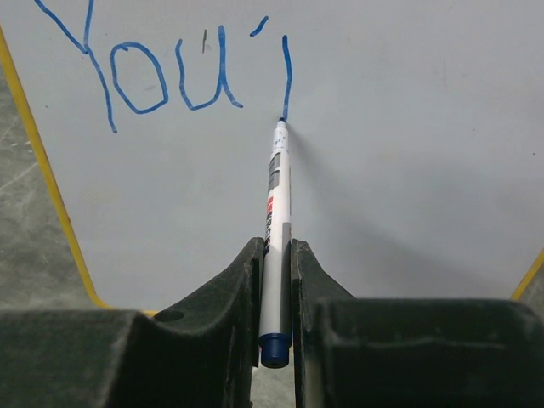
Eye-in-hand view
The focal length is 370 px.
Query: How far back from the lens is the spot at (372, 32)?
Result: 6.9 inches.
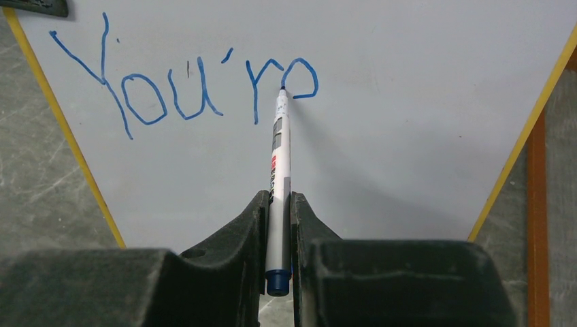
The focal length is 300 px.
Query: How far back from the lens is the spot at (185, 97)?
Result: 8.0 inches.
